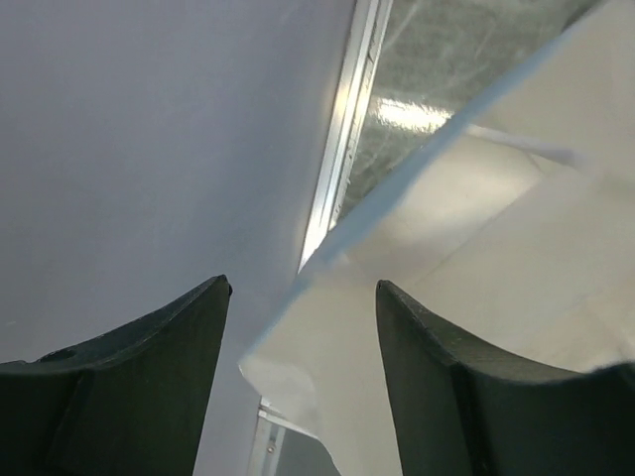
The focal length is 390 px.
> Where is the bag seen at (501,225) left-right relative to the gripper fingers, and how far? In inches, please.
That's 3.4 inches to the right.
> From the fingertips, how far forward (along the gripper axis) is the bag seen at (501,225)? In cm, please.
Roughly 3.4 centimetres ahead of the tips.
